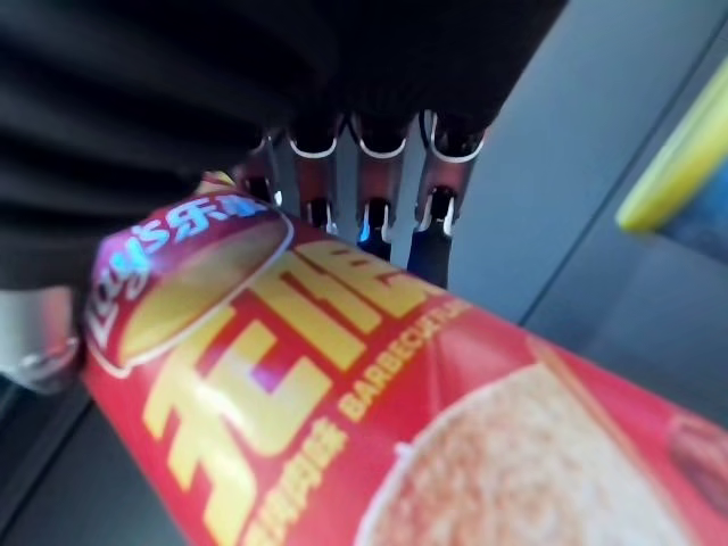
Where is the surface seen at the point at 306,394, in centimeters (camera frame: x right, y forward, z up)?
(-0.7, 6.1, -1.8)

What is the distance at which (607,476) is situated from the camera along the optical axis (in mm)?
51

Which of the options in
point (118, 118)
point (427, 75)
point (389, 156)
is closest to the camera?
point (118, 118)

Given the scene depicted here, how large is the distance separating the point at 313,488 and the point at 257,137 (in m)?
0.058

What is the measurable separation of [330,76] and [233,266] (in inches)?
1.70

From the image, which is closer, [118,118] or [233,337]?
[118,118]

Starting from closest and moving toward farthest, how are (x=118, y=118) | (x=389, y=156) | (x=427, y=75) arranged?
1. (x=118, y=118)
2. (x=427, y=75)
3. (x=389, y=156)

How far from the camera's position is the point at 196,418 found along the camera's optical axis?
67 millimetres

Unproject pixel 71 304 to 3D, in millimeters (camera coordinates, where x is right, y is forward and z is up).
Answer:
(-60, 78, -3)

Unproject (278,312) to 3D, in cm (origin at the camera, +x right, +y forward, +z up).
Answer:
(-1.4, 7.2, -0.4)

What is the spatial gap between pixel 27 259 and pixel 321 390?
0.057 meters

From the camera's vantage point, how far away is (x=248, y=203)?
0.100 meters

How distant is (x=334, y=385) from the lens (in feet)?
0.201

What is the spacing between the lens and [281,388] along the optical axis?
0.062m

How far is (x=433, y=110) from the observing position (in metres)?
0.076

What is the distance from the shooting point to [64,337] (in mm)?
82

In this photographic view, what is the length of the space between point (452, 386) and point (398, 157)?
87mm

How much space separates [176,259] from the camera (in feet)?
0.278

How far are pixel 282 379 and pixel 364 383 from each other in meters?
0.015

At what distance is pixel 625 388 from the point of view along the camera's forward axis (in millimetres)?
63

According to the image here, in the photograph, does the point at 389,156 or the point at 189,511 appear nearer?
the point at 189,511
